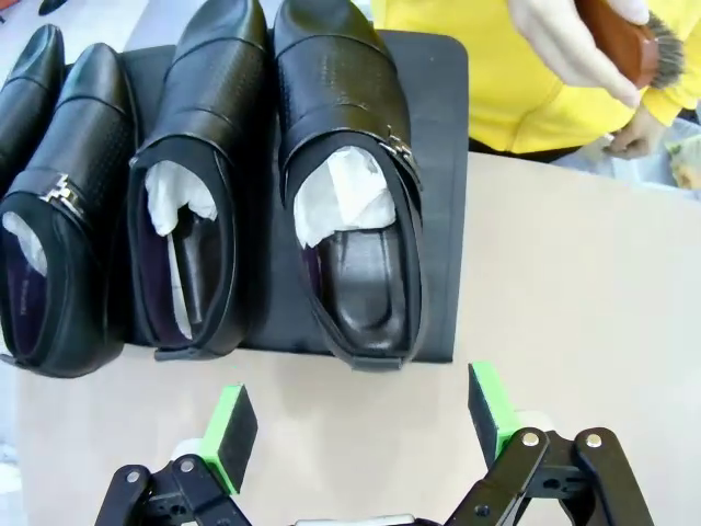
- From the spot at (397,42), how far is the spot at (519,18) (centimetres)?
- Roughly 9.6 cm.
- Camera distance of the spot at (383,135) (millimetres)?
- 196 mm.
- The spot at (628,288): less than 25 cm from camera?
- No.
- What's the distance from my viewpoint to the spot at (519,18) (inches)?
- Estimated at 8.7 in.
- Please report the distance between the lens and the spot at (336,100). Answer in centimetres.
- It's 20.2 cm away.
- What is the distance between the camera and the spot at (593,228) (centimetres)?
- 36.7 cm from the camera.
